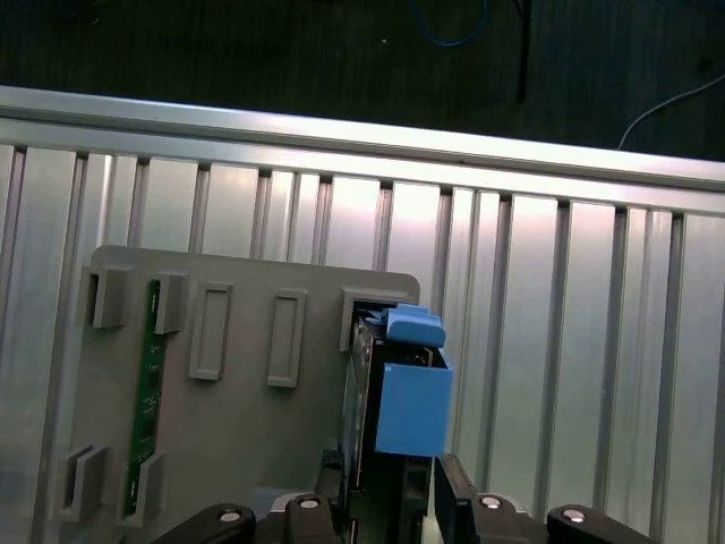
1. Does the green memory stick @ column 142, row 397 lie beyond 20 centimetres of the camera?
Yes.
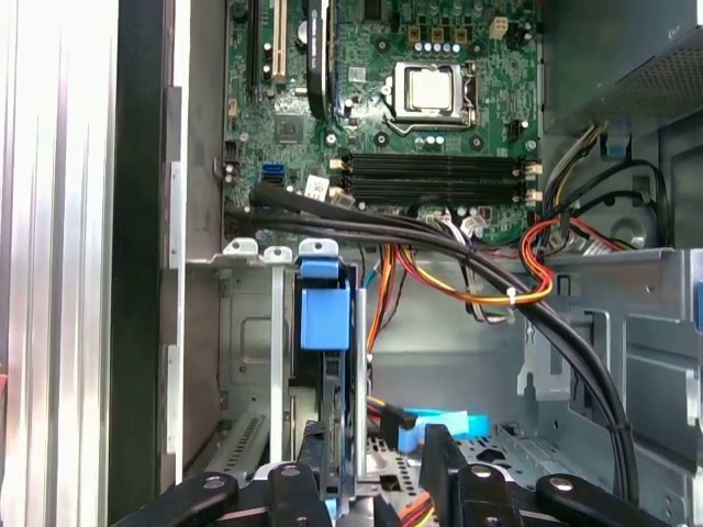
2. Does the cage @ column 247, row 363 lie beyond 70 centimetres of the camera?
No.
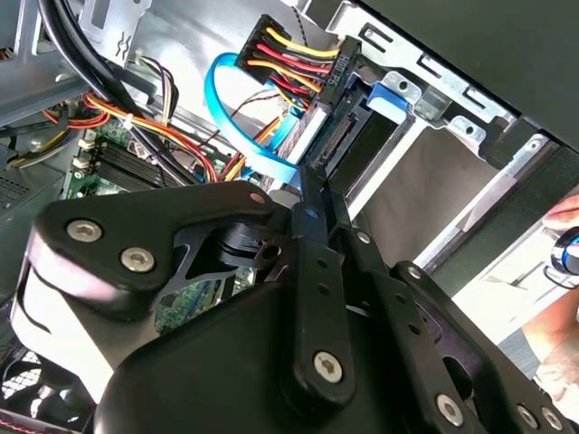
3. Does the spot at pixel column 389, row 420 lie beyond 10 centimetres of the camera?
No.
